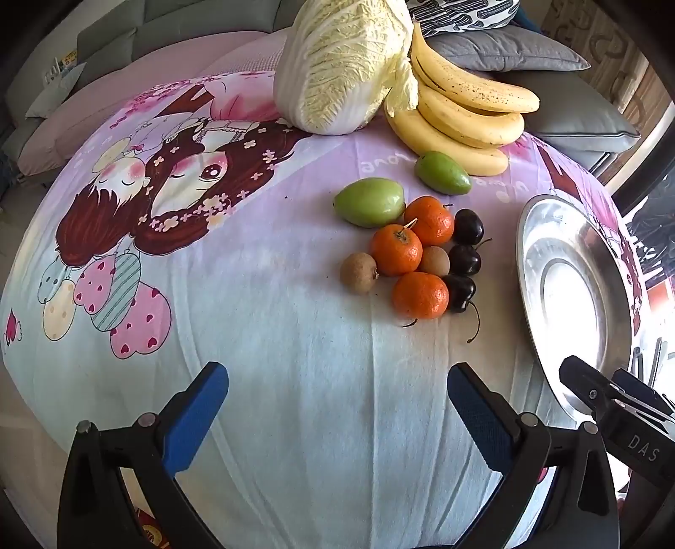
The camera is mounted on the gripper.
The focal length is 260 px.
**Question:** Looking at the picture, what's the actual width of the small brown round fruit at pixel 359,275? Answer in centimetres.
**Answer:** 2.4 centimeters

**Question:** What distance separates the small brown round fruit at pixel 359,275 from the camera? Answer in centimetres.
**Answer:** 16.5 centimeters

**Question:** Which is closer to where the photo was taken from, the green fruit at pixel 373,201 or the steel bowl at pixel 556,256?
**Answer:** the green fruit

